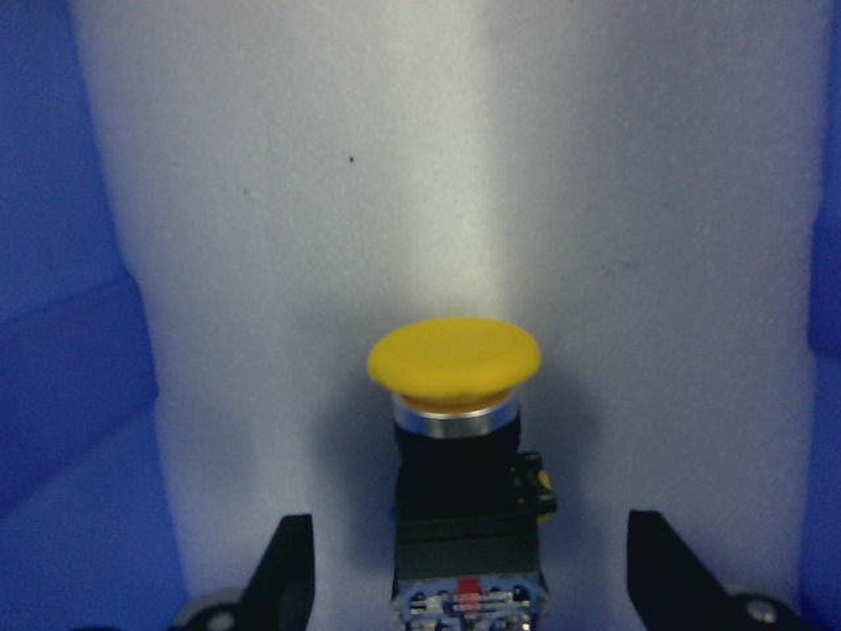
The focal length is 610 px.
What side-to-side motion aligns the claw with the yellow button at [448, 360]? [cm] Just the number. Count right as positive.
-0.6
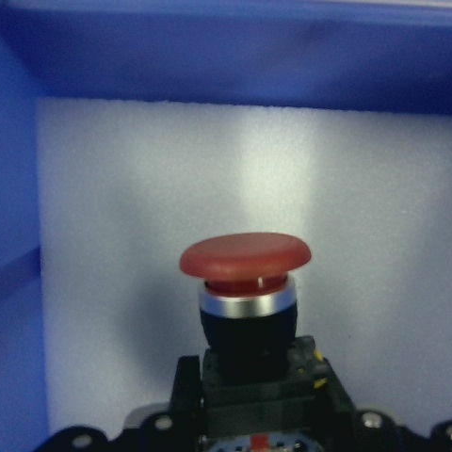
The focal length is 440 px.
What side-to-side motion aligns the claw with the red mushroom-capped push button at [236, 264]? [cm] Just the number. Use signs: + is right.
-0.7
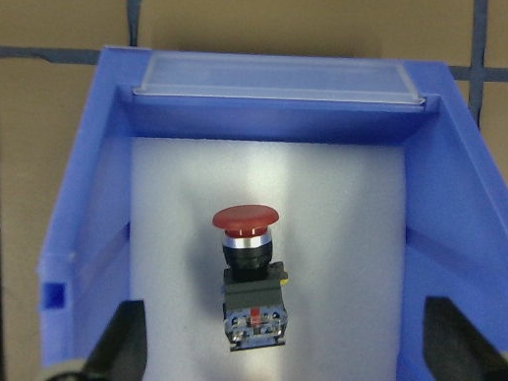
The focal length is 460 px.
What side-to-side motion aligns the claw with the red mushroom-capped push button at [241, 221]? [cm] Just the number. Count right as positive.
-1.6
